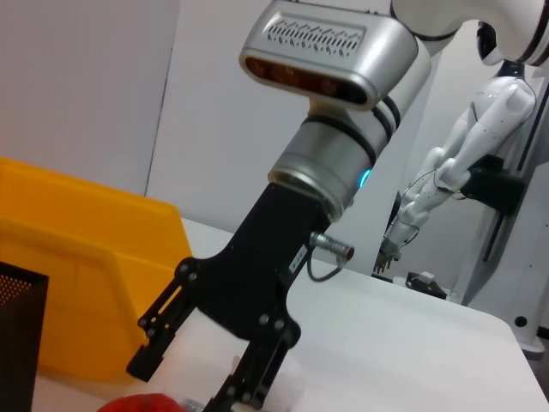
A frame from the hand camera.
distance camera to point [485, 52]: 1.942 meters.
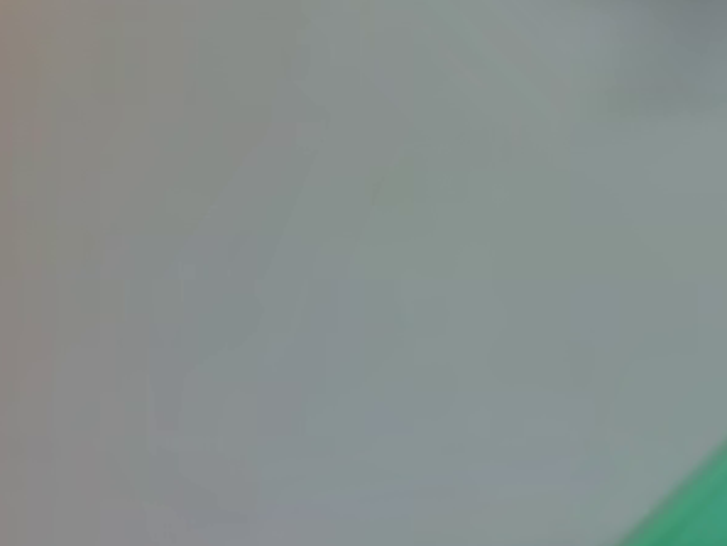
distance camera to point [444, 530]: 0.221 meters.
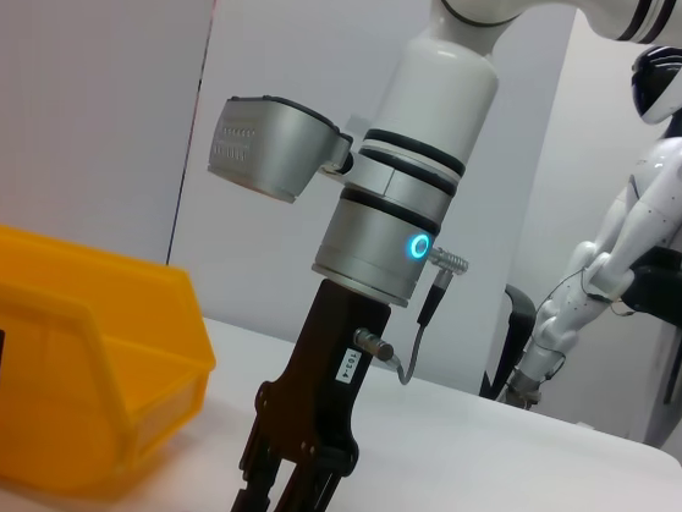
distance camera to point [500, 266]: 0.866 meters.
